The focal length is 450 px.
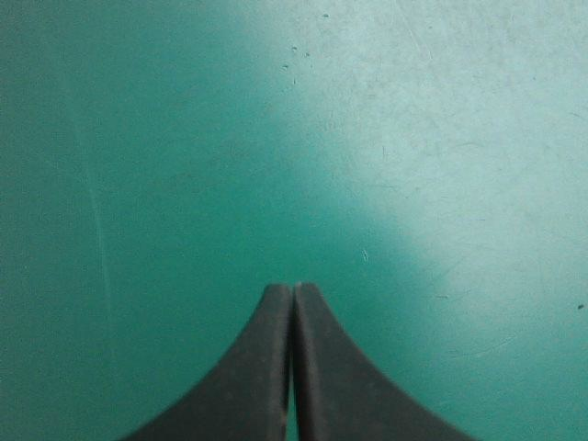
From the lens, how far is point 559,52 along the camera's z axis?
270mm

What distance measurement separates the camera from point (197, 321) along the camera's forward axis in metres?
0.300

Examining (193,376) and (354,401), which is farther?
(193,376)

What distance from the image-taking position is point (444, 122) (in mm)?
283

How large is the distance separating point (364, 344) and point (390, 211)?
84 millimetres

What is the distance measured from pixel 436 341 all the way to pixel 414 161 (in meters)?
0.110

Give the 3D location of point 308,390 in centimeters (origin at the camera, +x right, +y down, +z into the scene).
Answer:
(0.3, 3.2, 7.6)

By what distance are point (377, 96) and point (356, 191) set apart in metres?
0.062

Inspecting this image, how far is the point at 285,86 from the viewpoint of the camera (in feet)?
0.982

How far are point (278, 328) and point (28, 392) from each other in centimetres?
30.8

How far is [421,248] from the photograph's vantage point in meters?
0.280

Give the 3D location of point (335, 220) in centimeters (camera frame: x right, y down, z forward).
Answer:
(2.9, 1.5, 28.9)

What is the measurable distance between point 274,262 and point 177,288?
0.222 feet

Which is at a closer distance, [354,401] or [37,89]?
[354,401]

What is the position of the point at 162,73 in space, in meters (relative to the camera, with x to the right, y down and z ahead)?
(-0.088, -0.086, 0.315)

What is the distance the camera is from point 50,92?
331mm

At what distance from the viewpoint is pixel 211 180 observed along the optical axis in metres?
0.305

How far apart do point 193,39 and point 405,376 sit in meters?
0.258

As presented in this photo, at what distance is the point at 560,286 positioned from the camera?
0.866 feet

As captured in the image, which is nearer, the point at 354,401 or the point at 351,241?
the point at 354,401

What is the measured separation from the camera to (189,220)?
306 millimetres
